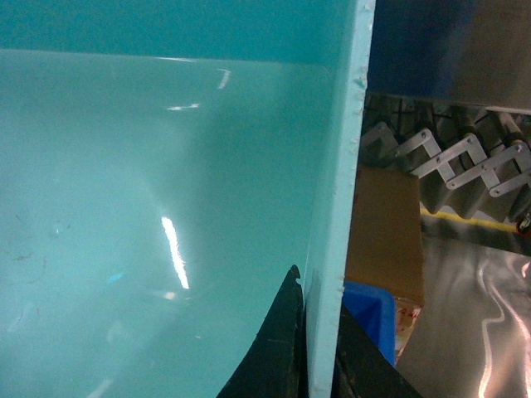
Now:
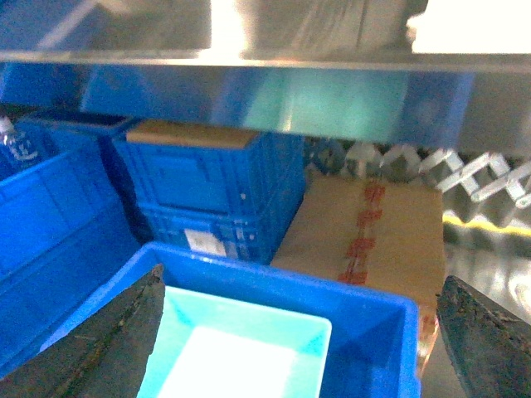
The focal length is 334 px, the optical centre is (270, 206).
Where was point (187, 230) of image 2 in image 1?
hidden
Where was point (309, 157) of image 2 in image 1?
hidden
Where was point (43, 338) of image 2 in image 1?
out of view
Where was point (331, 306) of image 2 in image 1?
hidden
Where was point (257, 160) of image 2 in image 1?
hidden
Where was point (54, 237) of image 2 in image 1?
out of view
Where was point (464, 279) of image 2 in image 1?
[436, 269]
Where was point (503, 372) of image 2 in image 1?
on the gripper
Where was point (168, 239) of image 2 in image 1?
hidden
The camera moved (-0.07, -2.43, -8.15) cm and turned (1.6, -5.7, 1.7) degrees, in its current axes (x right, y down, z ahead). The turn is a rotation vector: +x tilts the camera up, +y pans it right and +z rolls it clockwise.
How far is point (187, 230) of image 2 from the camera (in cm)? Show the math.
Same point in image 1: hidden, so can't triangulate
Estimated depth ~ 77.7 cm
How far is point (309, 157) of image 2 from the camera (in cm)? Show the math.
Same point in image 1: hidden, so can't triangulate
Estimated depth ~ 109.2 cm
